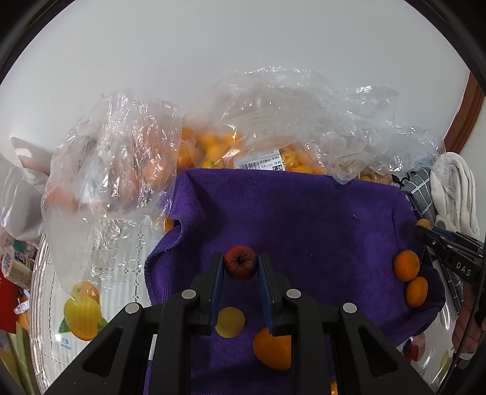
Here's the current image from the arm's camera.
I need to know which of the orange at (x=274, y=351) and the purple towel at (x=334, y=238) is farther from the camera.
The purple towel.
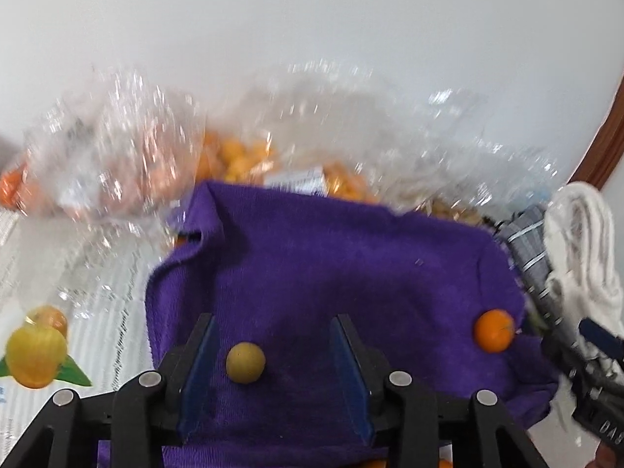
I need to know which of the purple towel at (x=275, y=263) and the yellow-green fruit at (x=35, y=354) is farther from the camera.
The purple towel.
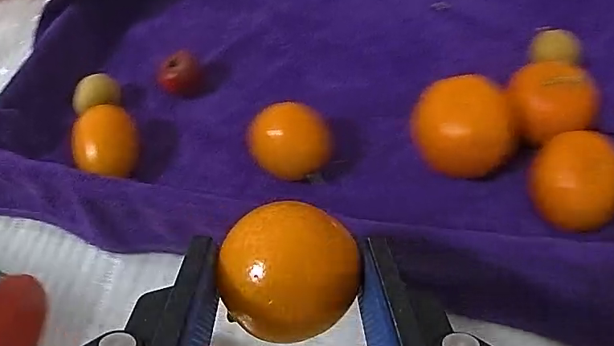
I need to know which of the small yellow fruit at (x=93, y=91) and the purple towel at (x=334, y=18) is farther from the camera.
The purple towel.
